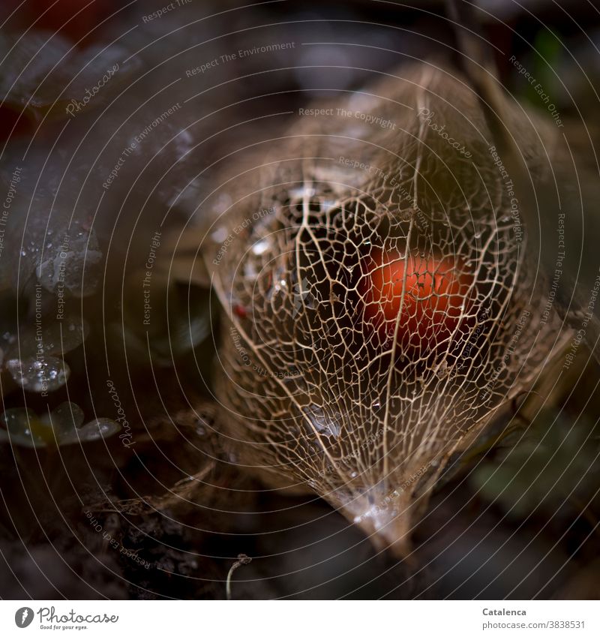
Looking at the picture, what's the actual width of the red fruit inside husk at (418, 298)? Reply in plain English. 0.013 m wide.
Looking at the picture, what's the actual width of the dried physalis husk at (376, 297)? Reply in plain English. 0.043 m wide.
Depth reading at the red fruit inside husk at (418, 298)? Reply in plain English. 0.073 m or so.
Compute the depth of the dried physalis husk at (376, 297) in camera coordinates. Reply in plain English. Maybe 0.073 m.
